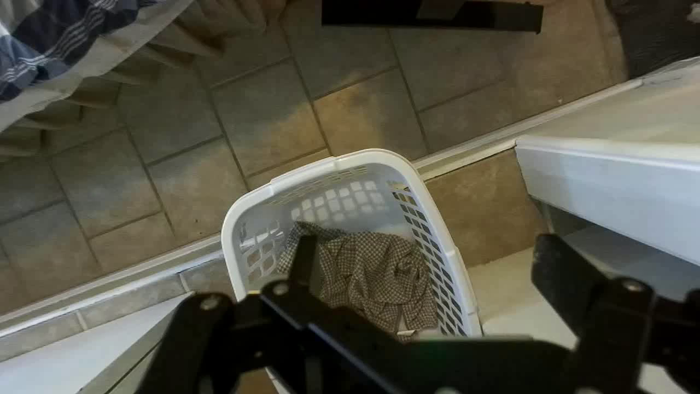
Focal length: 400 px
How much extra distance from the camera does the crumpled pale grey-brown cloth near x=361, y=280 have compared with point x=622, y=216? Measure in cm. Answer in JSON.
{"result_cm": 26.2}
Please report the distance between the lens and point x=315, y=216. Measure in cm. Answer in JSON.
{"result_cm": 92.3}
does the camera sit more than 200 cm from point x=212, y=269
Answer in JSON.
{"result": false}
